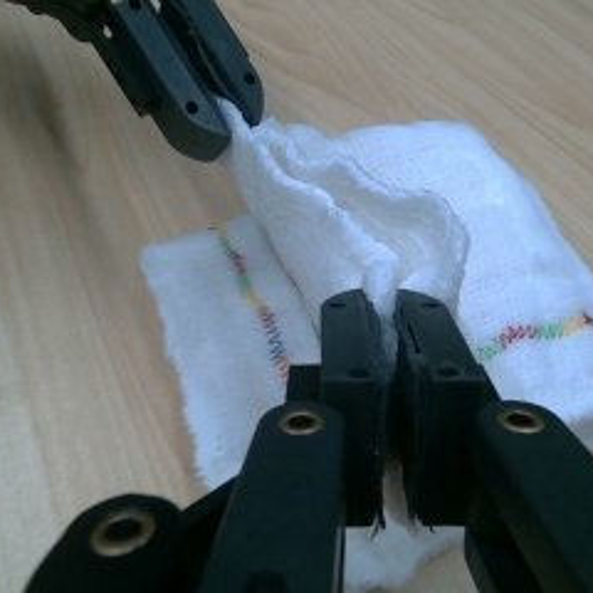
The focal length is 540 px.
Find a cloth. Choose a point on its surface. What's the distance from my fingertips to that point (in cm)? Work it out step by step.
Where the fingertips would meet: at (377, 327), depth ≈ 11.2 cm
Cloth: at (391, 208), depth ≈ 10.9 cm
Forward = object depth - fingertip depth = 10.9 - 11.2 = -0.3 cm
Right of the fingertips ≈ 0.3 cm
Down from the fingertips ≈ -2.4 cm
Distance = sqrt(forward^2 + right^2 + down^2) = sqrt((-0.3)^2 + 0.3^2 + (-2.4)^2) = 2.4 cm
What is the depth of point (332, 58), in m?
0.292
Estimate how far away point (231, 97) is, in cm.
14.6
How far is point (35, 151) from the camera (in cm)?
23.1
